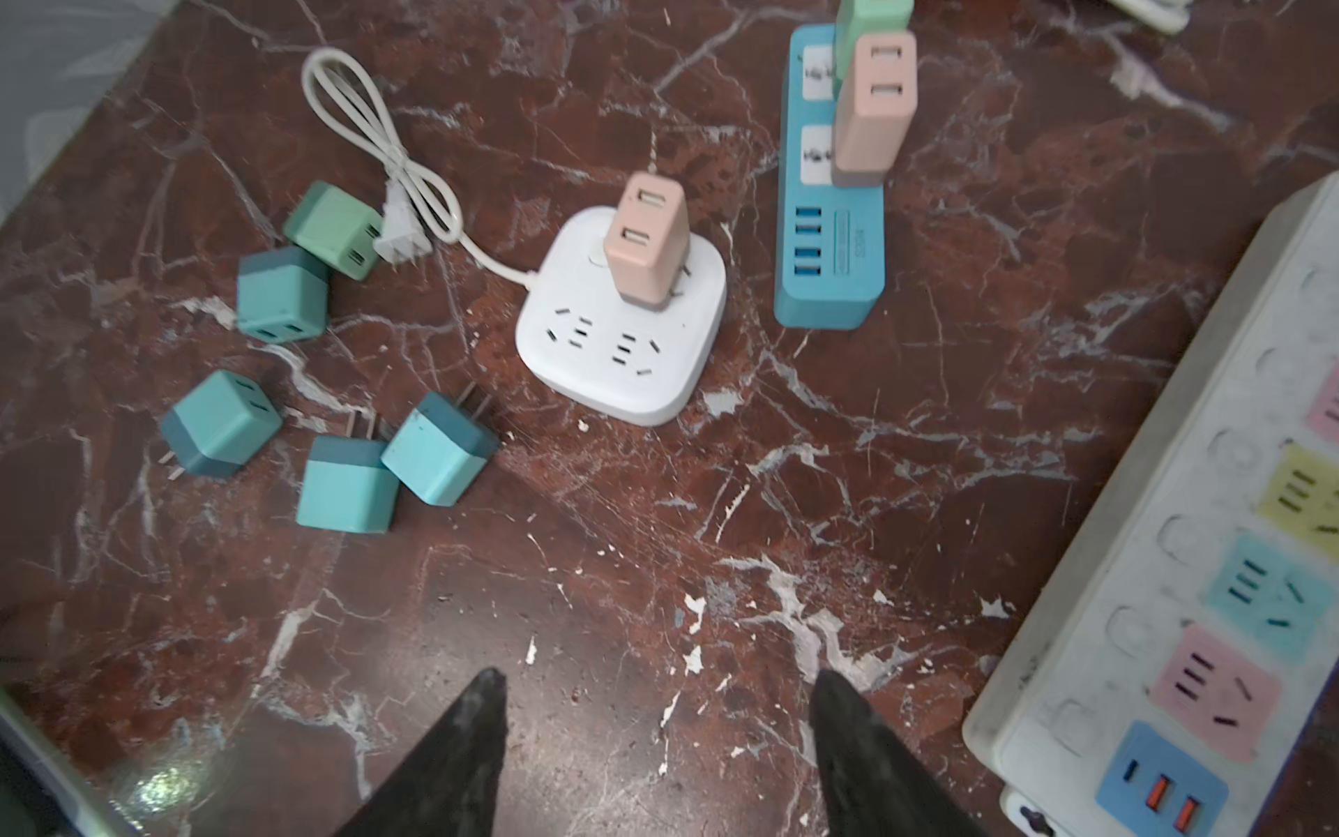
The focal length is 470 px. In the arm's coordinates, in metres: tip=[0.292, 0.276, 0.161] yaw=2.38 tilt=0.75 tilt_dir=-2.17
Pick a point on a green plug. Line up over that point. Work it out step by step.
Green plug: pixel (332, 224)
Spot straight below the gripper: (690, 613)
Error right in the image ≈ -0.211 m
Error up in the image ≈ 0.209 m
Image right, in the arm's axes = (cos(yaw), sin(yaw)) = (cos(2.38), sin(2.38)) = (-0.724, 0.690)
Image up, in the arm's axes = (-sin(yaw), cos(yaw)) = (-0.690, -0.724)
Move = error right × image right + error up × image up = -0.211 × (-0.724, 0.690) + 0.209 × (-0.690, -0.724) = (0.009, -0.297) m
New position = tip + move = (0.292, 0.276) + (0.009, -0.297) = (0.301, -0.021) m
Length of the move = √(0.009² + (-0.297)²) = 0.297 m
Lined up before the move (within 0.02 m)? 0.297 ≥ 0.02, so no
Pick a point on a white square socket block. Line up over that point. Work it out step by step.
White square socket block: pixel (621, 356)
Spot straight below the gripper: (690, 613)
Error right in the image ≈ -0.031 m
Error up in the image ≈ 0.118 m
Image right, in the arm's axes = (cos(yaw), sin(yaw)) = (cos(2.38), sin(2.38)) = (-0.724, 0.690)
Image up, in the arm's axes = (-sin(yaw), cos(yaw)) = (-0.690, -0.724)
Move = error right × image right + error up × image up = -0.031 × (-0.724, 0.690) + 0.118 × (-0.690, -0.724) = (-0.059, -0.107) m
New position = tip + move = (0.292, 0.276) + (-0.059, -0.107) = (0.233, 0.169) m
Length of the move = √((-0.059)² + (-0.107)²) = 0.122 m
Lined up before the move (within 0.02 m)? 0.122 ≥ 0.02, so no
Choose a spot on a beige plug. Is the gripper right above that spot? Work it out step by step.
Beige plug: pixel (648, 231)
Spot straight below the gripper: (690, 613)
Error right in the image ≈ -0.010 m
Error up in the image ≈ 0.151 m
Image right, in the arm's axes = (cos(yaw), sin(yaw)) = (cos(2.38), sin(2.38)) = (-0.724, 0.690)
Image up, in the arm's axes = (-sin(yaw), cos(yaw)) = (-0.690, -0.724)
Move = error right × image right + error up × image up = -0.010 × (-0.724, 0.690) + 0.151 × (-0.690, -0.724) = (-0.097, -0.116) m
New position = tip + move = (0.292, 0.276) + (-0.097, -0.116) = (0.195, 0.160) m
Length of the move = √((-0.097)² + (-0.116)²) = 0.151 m
Lined up (within 0.02 m)? 0.151 ≥ 0.02, so no
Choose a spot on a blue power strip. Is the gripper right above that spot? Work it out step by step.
Blue power strip: pixel (830, 224)
Spot straight below the gripper: (690, 613)
Error right in the image ≈ 0.077 m
Error up in the image ≈ 0.179 m
Image right, in the arm's axes = (cos(yaw), sin(yaw)) = (cos(2.38), sin(2.38)) = (-0.724, 0.690)
Image up, in the arm's axes = (-sin(yaw), cos(yaw)) = (-0.690, -0.724)
Move = error right × image right + error up × image up = 0.077 × (-0.724, 0.690) + 0.179 × (-0.690, -0.724) = (-0.179, -0.076) m
New position = tip + move = (0.292, 0.276) + (-0.179, -0.076) = (0.113, 0.200) m
Length of the move = √((-0.179)² + (-0.076)²) = 0.194 m
Lined up (within 0.02 m)? 0.194 ≥ 0.02, so no
